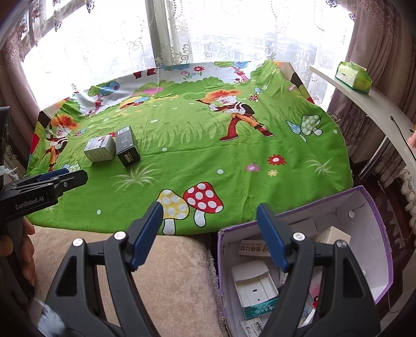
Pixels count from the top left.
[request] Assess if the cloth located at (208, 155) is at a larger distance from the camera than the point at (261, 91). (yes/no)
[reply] no
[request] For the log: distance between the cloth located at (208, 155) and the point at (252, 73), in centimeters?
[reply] about 38.0 centimeters
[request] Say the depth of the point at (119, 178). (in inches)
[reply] about 10.6 inches
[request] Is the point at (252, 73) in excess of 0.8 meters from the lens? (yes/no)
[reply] no
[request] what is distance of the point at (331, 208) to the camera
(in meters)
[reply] about 0.257 meters
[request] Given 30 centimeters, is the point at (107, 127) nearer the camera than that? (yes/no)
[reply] no
